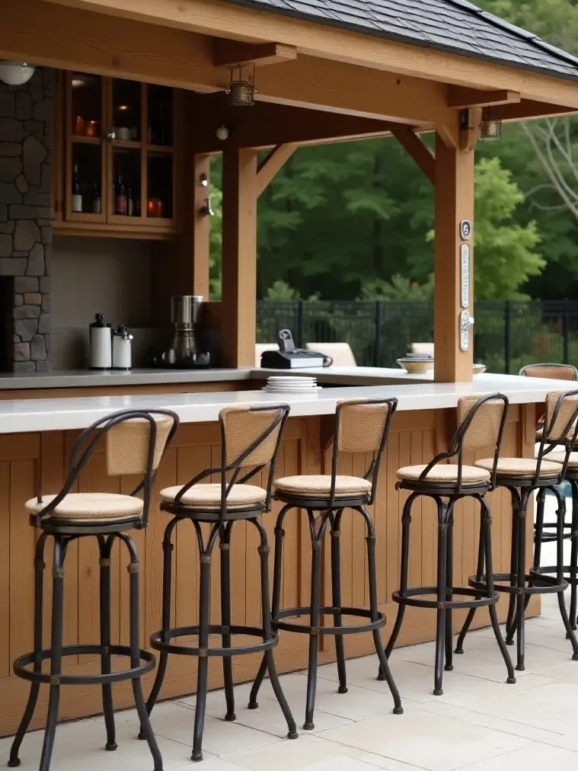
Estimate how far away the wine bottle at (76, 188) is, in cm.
878.9
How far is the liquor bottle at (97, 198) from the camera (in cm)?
886.7
